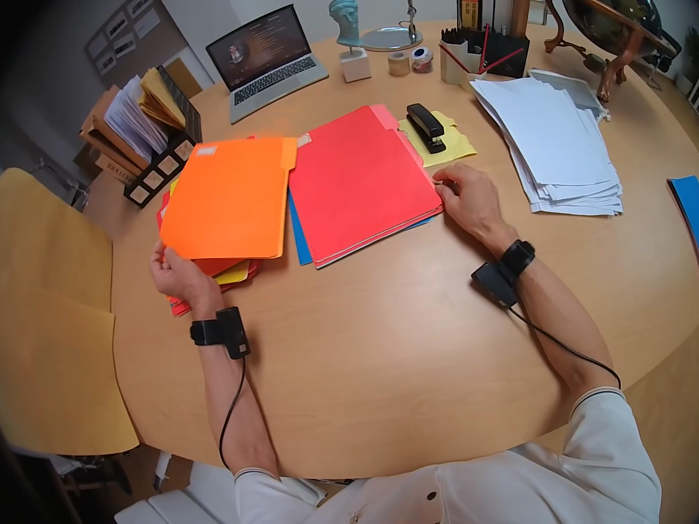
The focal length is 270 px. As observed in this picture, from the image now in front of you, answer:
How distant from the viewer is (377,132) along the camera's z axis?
18.74 inches

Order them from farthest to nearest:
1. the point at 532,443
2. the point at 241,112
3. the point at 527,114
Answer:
the point at 241,112 > the point at 527,114 > the point at 532,443

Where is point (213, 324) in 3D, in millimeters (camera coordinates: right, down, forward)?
(-194, 89, 342)

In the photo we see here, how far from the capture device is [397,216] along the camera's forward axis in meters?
0.411

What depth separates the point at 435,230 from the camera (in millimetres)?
398

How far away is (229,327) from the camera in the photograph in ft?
1.105

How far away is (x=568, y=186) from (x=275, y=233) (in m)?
0.511

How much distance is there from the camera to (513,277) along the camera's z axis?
31.1cm

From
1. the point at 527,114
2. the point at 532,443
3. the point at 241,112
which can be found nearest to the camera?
the point at 532,443

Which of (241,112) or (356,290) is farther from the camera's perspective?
(241,112)

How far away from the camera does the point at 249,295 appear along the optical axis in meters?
0.445

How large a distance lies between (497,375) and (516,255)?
0.168 metres

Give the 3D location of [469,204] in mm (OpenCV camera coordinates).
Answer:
(163, -79, 337)

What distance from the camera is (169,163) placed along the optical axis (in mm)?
585

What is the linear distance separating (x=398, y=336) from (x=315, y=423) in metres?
0.182

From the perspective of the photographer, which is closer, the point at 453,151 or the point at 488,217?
the point at 488,217

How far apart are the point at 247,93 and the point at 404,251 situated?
2.283ft

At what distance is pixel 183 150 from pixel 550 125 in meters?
0.872

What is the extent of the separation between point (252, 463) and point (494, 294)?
41.4 centimetres

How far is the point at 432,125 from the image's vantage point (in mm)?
417

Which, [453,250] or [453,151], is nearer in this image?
[453,250]

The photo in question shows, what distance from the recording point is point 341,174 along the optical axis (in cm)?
46.0

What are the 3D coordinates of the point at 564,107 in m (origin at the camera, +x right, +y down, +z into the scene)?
(0.481, -0.359, 0.387)
